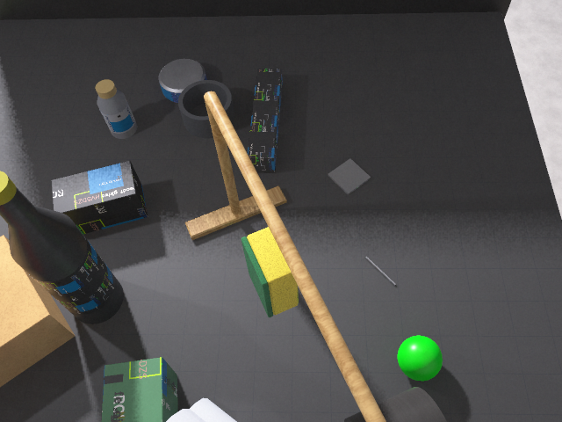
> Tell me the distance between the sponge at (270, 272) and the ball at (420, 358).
about 26.3 cm
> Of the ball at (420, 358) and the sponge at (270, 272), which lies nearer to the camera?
the sponge
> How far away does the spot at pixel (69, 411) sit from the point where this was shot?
about 69.7 cm
